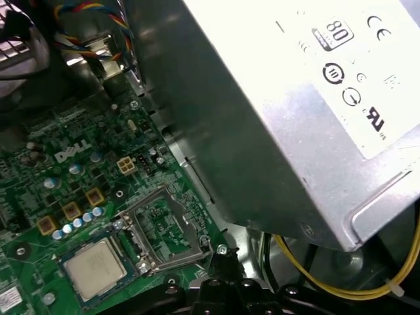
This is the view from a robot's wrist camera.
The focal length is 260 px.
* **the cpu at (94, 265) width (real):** 0.034 metres.
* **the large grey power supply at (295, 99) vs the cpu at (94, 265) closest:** The large grey power supply.
